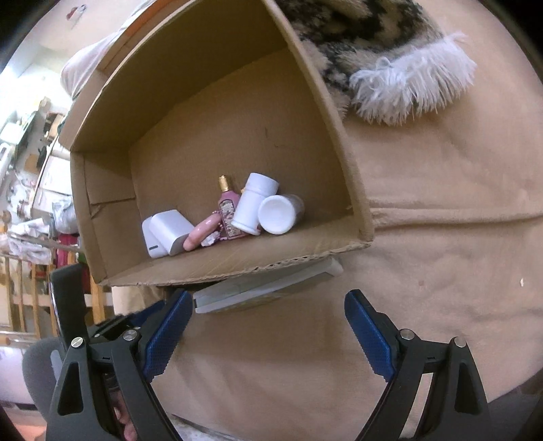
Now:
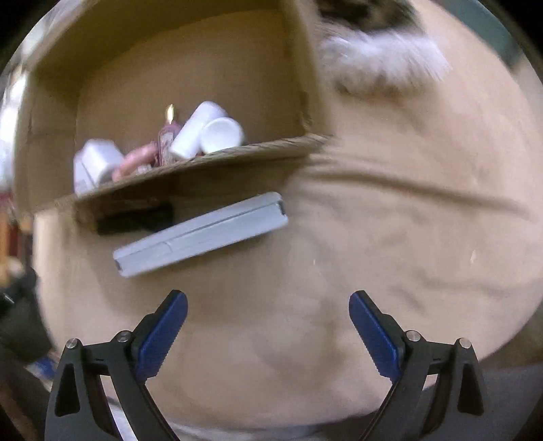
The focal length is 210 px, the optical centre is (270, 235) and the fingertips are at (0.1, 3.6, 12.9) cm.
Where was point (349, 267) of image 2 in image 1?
[403, 315]
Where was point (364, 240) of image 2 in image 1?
[418, 288]
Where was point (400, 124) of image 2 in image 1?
[443, 150]
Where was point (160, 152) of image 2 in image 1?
[223, 220]
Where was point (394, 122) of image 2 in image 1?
[436, 149]
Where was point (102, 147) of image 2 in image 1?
[168, 219]
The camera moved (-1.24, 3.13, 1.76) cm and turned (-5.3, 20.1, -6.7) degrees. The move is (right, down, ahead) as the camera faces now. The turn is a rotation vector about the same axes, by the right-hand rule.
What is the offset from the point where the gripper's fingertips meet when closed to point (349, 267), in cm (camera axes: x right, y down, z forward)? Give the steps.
Match in image 1: (403, 315)
Lens distortion: too large to triangulate
Depth: about 13.7 cm
Right of the camera: about 5.5 cm
Down from the camera: about 2.2 cm
Offset = (right, down, depth) - fingertips = (5.5, 2.2, 13.7) - (0.1, 3.6, 12.9) = (5.4, -1.4, 0.8) cm
Between the fingers? no
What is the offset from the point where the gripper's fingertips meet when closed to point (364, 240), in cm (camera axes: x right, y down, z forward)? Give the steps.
Match in image 1: (418, 288)
Lens distortion: too large to triangulate
Depth: about 13.8 cm
Right of the camera: about 6.7 cm
Down from the camera: about 0.3 cm
Offset = (right, down, depth) - fingertips = (6.7, 0.3, 13.8) - (0.1, 3.6, 12.9) = (6.6, -3.3, 0.9) cm
Between the fingers? no
